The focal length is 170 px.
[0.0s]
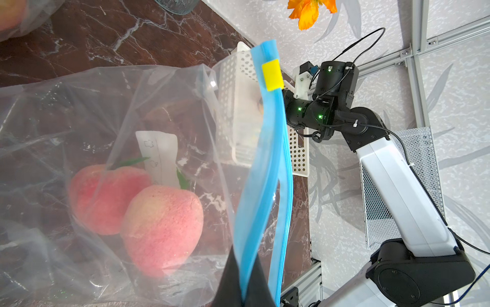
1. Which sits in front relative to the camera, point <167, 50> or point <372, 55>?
Point <167, 50>
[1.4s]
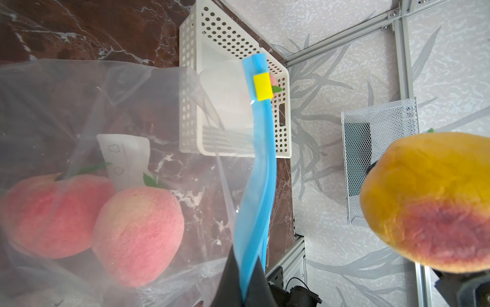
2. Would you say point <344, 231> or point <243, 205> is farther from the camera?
Point <344, 231>
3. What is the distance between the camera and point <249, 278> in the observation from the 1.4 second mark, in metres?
Roughly 0.067 meters
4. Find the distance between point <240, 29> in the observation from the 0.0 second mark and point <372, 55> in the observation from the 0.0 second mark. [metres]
Roughly 0.508 meters
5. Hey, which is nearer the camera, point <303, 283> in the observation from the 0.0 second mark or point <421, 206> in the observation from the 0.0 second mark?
Point <421, 206> in the observation from the 0.0 second mark
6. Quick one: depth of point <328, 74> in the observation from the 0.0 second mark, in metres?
Roughly 0.327 meters
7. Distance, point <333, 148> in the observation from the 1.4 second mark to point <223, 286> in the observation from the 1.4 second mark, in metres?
Roughly 0.720 meters
